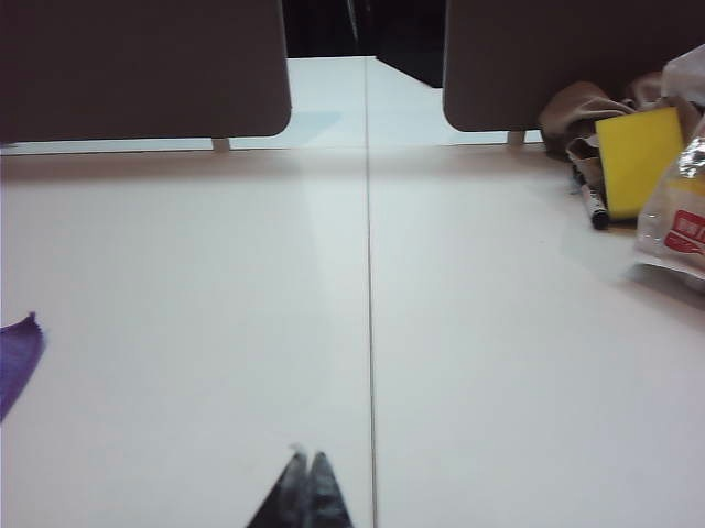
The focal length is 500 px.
The arm's lateral step to align the jaws with the plastic packet near (672, 219) is 0.233 m to the right.
